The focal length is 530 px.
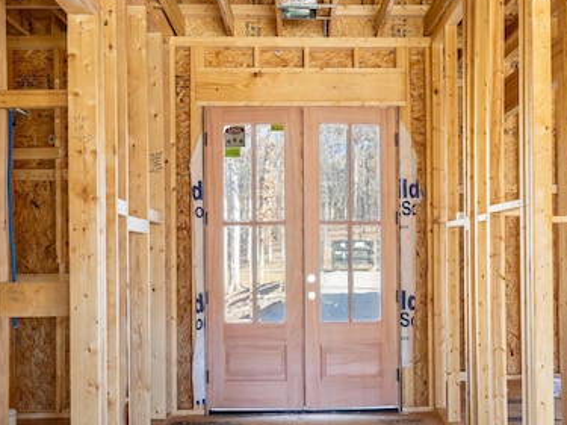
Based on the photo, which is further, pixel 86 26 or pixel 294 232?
pixel 294 232

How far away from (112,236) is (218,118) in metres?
1.83

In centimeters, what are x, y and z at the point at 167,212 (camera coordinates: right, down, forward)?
(-93, 1, 431)

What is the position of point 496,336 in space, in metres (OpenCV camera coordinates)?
(1.25, 0.73, 3.04)

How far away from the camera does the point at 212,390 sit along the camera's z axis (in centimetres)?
428

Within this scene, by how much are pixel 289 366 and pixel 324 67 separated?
2.49 m

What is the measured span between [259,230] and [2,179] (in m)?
1.99

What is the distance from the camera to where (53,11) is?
14.9 feet

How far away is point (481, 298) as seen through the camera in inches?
128

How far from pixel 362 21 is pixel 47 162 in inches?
113

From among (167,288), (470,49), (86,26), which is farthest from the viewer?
(167,288)

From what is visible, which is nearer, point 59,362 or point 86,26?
point 86,26

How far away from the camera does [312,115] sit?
14.6ft

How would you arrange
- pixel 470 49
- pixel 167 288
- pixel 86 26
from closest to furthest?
pixel 86 26 → pixel 470 49 → pixel 167 288

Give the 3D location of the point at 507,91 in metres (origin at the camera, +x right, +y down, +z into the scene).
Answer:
(1.94, -1.04, 4.63)

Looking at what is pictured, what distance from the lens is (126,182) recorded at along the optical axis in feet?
10.5

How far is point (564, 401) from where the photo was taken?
3496mm

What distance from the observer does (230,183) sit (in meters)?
4.43

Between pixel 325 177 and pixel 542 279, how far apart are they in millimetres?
2177

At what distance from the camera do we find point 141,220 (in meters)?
3.51

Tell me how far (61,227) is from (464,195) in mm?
3136

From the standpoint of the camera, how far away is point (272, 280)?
435 centimetres
